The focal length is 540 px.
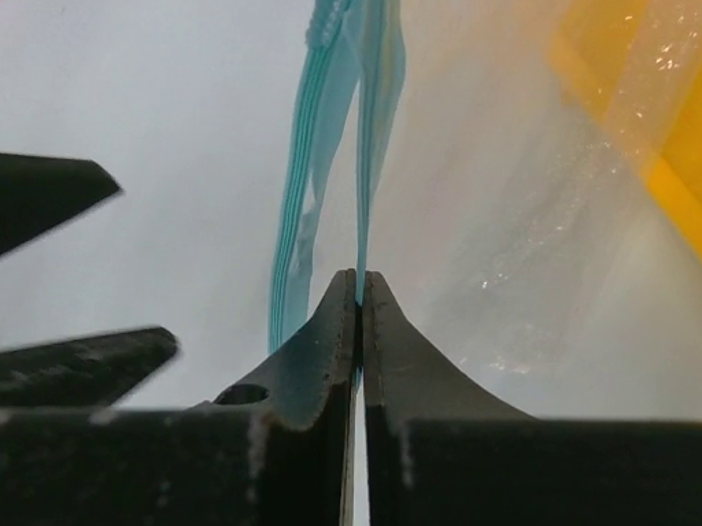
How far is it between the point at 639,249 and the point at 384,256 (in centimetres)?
15.8

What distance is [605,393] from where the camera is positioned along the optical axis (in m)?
0.288

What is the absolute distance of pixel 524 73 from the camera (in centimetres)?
36.8

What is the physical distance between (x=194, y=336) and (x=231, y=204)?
10.5cm

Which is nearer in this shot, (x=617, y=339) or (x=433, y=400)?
(x=433, y=400)

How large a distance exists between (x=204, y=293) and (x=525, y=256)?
0.234 meters

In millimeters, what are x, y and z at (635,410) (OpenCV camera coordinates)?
(152, 78, 280)

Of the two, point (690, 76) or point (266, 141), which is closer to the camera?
point (690, 76)

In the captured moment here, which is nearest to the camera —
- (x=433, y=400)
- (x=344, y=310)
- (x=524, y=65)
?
(x=433, y=400)

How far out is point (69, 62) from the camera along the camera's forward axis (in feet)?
1.820

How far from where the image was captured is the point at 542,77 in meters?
0.362

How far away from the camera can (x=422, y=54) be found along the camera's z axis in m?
0.394

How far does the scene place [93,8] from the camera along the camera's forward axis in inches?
22.23

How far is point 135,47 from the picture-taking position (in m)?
0.521

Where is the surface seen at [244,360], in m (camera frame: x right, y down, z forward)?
(-0.074, 0.067, 0.380)

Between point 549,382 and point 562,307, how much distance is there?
45 mm

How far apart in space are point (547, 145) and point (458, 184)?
0.062m

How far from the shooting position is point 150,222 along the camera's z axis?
452 mm

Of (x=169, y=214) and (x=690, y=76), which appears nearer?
(x=690, y=76)

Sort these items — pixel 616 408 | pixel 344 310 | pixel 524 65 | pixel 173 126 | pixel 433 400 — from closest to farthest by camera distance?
pixel 433 400 → pixel 344 310 → pixel 616 408 → pixel 524 65 → pixel 173 126

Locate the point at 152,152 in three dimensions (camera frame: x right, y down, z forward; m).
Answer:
(-0.172, -0.098, 0.473)

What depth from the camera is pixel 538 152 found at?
0.350 meters

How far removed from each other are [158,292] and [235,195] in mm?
99
